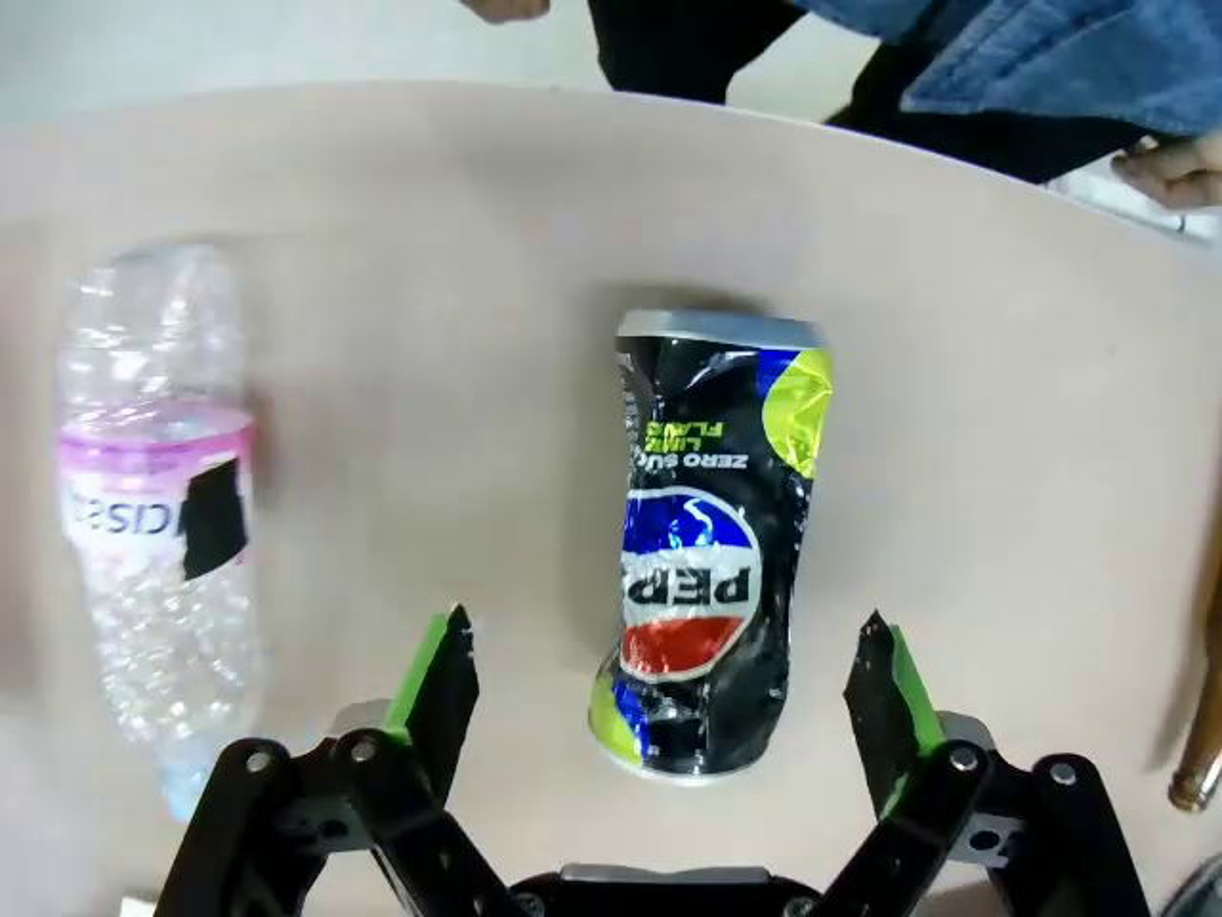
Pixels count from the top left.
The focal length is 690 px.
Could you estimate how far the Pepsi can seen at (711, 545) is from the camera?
Depth: 0.152 m.
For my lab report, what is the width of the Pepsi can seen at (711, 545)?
0.041 m, roughly.
